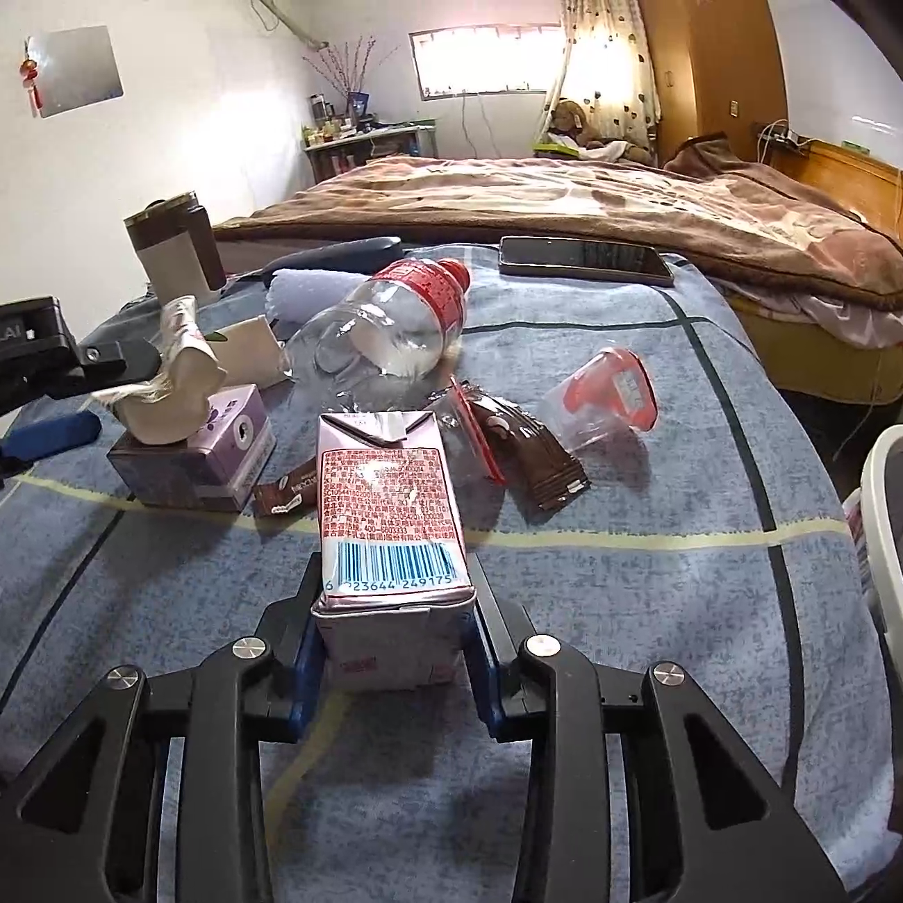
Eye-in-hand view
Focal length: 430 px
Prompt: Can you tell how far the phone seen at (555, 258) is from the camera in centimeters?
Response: Somewhere near 32.7 centimeters.

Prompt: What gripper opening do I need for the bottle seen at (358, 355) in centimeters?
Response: Best guess: 5.6 centimeters.

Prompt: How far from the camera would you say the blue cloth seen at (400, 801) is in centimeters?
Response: The depth is 8.9 centimeters.

